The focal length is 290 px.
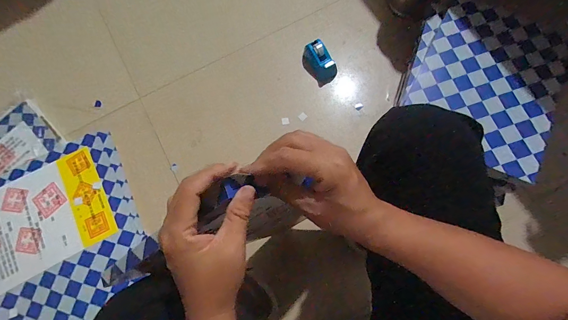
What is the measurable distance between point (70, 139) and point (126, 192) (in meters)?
0.242

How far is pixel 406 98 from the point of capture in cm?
70.5

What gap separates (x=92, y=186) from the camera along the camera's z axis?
2.625 ft

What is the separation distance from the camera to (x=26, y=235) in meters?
0.774

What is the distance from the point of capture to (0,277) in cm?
75.3

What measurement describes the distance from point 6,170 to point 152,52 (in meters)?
0.530

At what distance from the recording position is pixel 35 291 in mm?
741

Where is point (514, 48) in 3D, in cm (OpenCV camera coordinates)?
(55.2, -26.6, 70.6)

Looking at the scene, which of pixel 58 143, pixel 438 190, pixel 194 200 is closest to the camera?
pixel 194 200

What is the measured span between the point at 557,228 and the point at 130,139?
1.142 meters

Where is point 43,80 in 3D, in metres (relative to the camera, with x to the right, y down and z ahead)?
(-0.731, -0.241, 0.897)

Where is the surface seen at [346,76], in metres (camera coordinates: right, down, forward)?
(0.188, -0.250, 0.882)

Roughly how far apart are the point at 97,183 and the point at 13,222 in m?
0.234

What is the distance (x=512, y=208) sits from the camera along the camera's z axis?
2.548ft

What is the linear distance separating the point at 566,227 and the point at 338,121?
1.985 feet

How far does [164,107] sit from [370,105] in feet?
2.014

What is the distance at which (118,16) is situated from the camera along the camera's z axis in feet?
3.250

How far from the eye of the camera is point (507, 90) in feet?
2.214

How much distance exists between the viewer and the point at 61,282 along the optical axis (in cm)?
74.0

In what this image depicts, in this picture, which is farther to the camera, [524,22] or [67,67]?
[67,67]

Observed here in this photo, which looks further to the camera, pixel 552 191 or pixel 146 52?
pixel 146 52

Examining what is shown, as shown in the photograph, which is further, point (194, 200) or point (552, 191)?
point (552, 191)

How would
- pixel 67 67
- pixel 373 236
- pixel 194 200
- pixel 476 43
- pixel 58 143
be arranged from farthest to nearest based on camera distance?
pixel 67 67
pixel 58 143
pixel 476 43
pixel 373 236
pixel 194 200
